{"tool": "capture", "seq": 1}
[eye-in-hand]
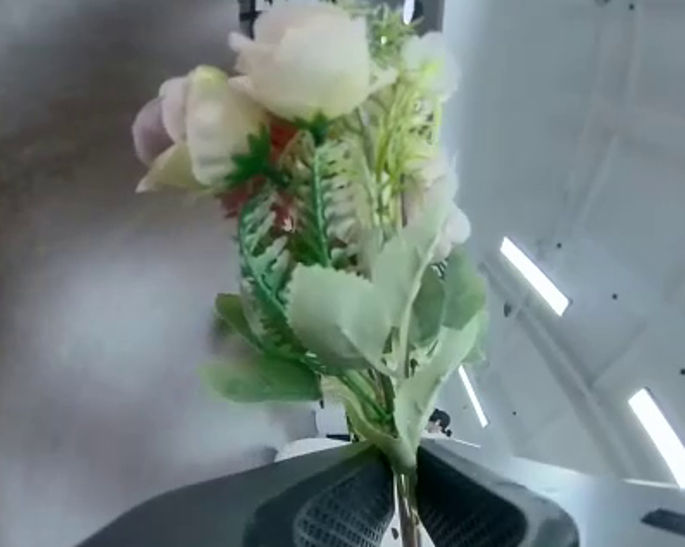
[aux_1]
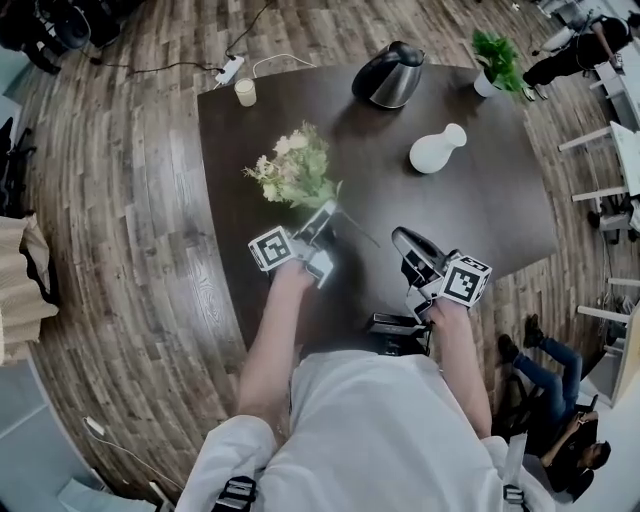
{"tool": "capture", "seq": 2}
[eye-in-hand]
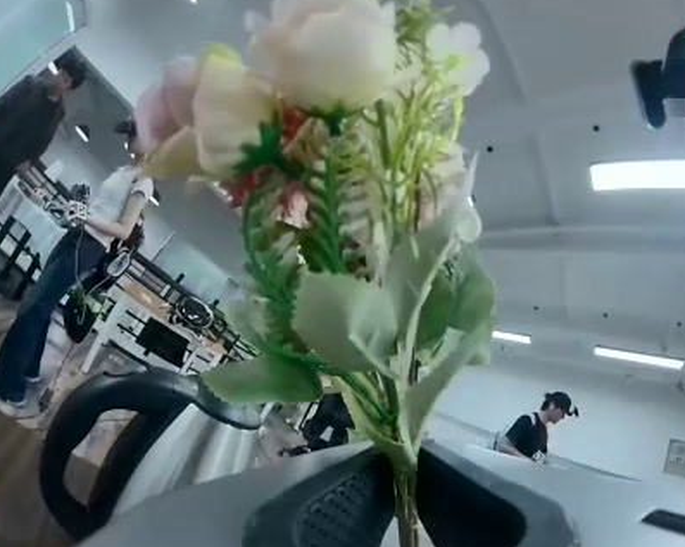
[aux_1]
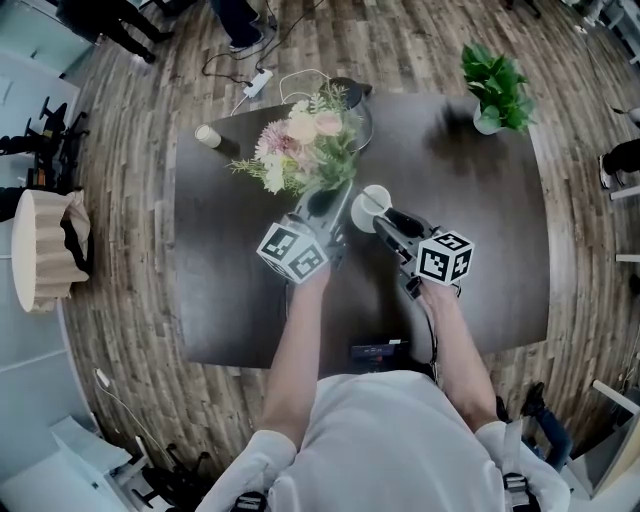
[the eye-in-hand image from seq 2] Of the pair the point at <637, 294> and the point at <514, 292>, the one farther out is the point at <514, 292>.
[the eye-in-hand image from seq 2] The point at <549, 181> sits 7 feet from the camera.
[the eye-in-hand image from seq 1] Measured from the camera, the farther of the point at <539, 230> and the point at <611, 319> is the point at <539, 230>.
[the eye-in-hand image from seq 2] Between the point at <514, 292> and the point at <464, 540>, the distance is 14 feet.
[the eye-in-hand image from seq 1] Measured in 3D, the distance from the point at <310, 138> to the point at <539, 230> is 13 feet.
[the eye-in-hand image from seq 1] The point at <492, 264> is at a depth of 12 feet.
